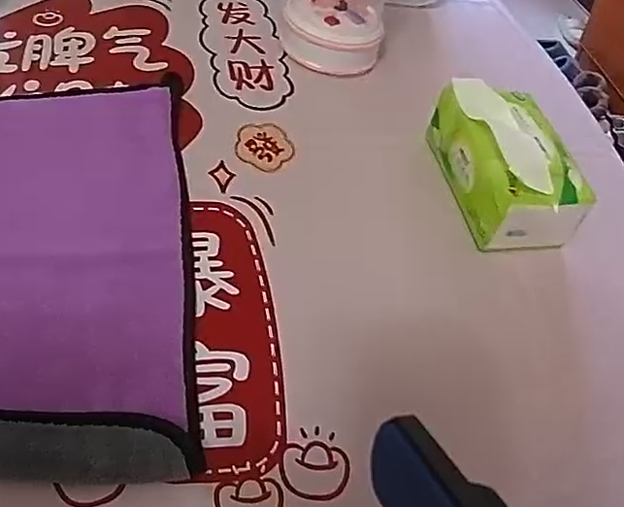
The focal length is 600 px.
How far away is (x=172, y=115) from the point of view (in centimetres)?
48.8

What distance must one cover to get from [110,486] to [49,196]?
0.223 meters

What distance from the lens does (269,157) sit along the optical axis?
489 millimetres

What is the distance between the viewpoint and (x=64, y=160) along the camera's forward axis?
0.436 metres

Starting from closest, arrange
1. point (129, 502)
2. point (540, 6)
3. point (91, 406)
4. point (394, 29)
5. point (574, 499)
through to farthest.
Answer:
point (129, 502)
point (91, 406)
point (574, 499)
point (394, 29)
point (540, 6)

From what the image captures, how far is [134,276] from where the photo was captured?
0.389 meters

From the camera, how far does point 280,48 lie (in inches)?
23.36

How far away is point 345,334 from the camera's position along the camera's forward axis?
40.3cm

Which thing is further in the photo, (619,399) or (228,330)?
(619,399)

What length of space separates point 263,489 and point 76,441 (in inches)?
4.39

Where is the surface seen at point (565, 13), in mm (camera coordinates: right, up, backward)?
(1308, 1106, -2547)

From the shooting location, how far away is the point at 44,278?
0.371 m

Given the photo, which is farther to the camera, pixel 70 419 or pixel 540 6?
pixel 540 6

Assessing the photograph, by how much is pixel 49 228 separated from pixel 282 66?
293 mm

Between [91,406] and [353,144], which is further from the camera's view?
[353,144]

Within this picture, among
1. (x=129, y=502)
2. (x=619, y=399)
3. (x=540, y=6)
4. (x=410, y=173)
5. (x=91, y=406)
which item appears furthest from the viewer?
(x=540, y=6)

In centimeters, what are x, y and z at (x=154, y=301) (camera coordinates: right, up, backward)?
(-10.3, -3.2, -38.1)

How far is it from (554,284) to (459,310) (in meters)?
0.104

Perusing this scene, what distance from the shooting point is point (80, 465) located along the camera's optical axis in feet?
0.972

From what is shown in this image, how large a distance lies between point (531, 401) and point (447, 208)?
0.175 meters

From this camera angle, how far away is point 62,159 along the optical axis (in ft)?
1.429

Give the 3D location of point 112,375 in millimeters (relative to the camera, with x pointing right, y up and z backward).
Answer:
(-120, -75, -343)

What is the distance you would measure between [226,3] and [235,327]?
417 mm
